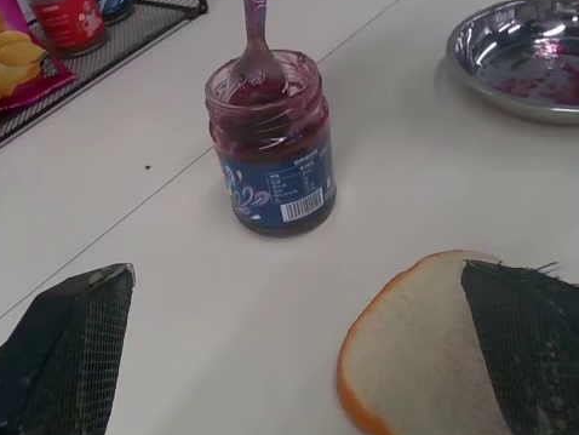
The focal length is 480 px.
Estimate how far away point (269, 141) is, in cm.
21.4
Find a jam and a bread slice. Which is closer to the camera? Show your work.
Jam: pixel (274, 146), depth ≈ 21.6 cm
Bread slice: pixel (413, 384), depth ≈ 18.0 cm
Compare the depths: 18.0 < 21.6
Closer to the camera: bread slice
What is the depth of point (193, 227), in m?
0.280
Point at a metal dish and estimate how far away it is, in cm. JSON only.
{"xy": [554, 57], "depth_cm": 31.1}
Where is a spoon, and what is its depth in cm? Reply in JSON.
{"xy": [257, 81], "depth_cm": 21.2}
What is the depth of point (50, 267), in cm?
28.0
